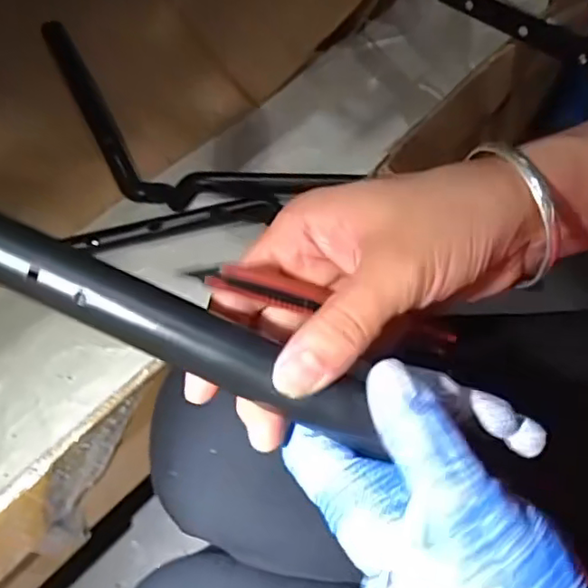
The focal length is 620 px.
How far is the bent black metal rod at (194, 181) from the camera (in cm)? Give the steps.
Edges: (41, 24), (351, 182)
Physical size ≈ 39.6 cm
Size in pixels = √((351 − 41)² + (182 − 24)²) = 348 px
Depth = focal length × physical size ÷ size in pixels = 620 × 39.6 ÷ 348 = 70.6 cm
